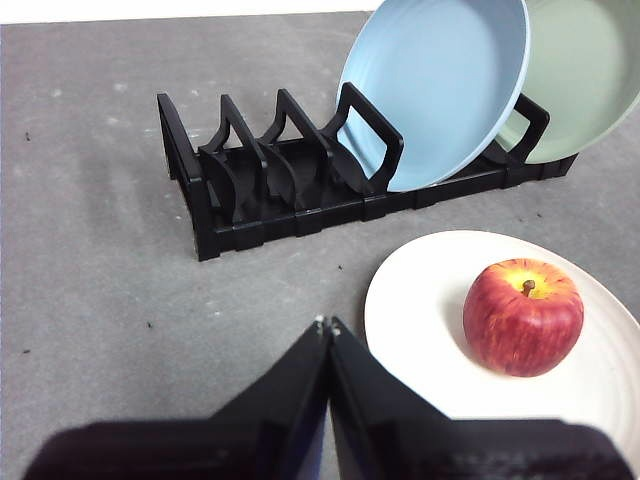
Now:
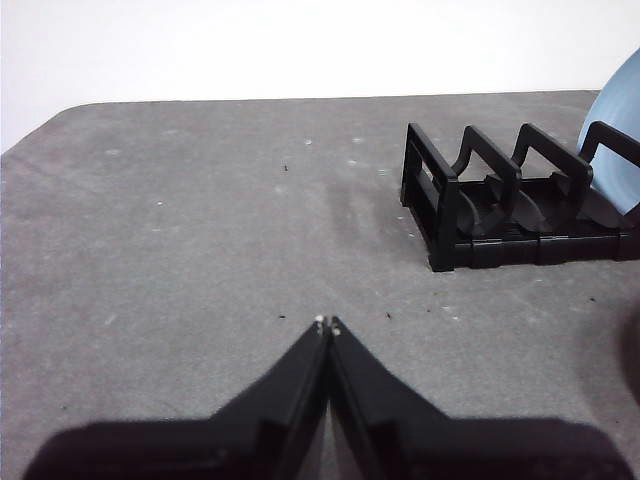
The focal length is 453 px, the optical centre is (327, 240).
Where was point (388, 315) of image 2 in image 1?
[148, 324]
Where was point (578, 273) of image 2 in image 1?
[331, 240]
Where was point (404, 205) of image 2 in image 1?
[172, 178]
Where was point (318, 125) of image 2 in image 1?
[70, 66]
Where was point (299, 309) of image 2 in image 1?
[47, 338]
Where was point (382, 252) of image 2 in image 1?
[145, 245]
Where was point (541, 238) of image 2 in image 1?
[296, 214]
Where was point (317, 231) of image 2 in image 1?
[68, 227]
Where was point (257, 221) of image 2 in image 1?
out of view
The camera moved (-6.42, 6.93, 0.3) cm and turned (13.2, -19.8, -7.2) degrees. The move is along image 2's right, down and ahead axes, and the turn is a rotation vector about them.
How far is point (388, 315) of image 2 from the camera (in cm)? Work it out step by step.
Match in image 1: (148, 324)
Lens distortion: small
Corrected for the turn = (148, 324) rotated by (-13.2, 19.8, 7.2) degrees = (292, 414)
Disparity in y = 414 - 315 = 99 px
Pixels from centre = 414 - 240 = 174 px
Depth = (focal length × move down - pixels from centre × move ahead) / disparity = (453 × 6.93 - 174 × 0.3) / 99 = (3139.29 - 52.2) / 99 = 3087.09 / 99 = 31.2 cm
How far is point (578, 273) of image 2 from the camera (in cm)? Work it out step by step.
Match in image 1: (331, 240)
Lens distortion: small
Corrected for the turn = (331, 240) rotated by (-13.2, 19.8, 7.2) degrees = (490, 362)
Disparity in y = 362 - 273 = 89 px
Pixels from centre = 362 - 240 = 122 px
Depth = (focal length × move down - pixels from centre × move ahead) / disparity = (453 × 6.93 - 122 × 0.3) / 89 = (3139.29 - 36.6) / 89 = 3102.69 / 89 = 34.9 cm
